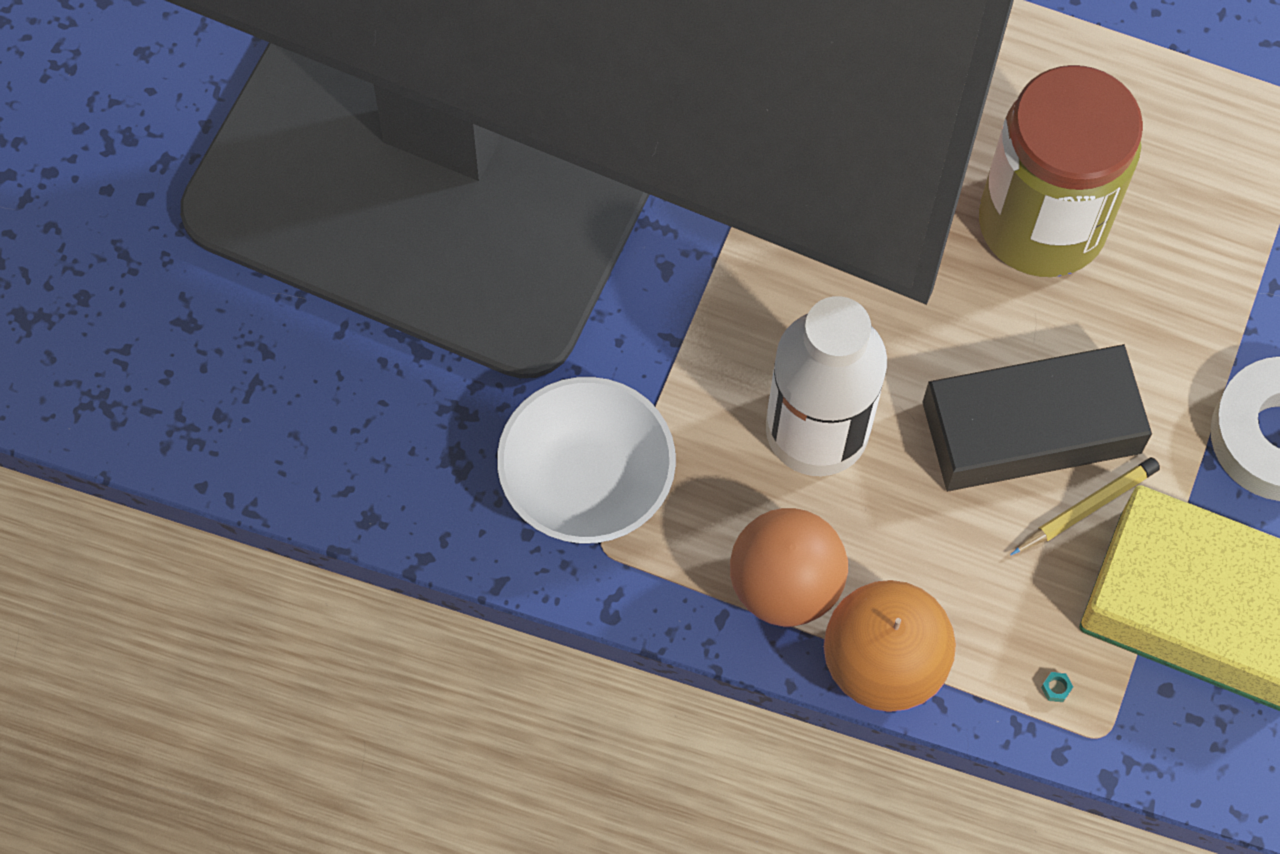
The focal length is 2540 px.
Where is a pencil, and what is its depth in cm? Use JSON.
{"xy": [1091, 503], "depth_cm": 125.4}
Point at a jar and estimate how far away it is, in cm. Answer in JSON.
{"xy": [1061, 170], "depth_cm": 120.7}
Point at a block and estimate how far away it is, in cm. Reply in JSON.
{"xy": [1036, 417], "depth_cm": 124.7}
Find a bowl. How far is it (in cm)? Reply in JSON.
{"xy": [586, 460], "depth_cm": 126.3}
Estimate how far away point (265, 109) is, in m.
1.331
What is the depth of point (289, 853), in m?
2.078
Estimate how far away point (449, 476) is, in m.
1.265
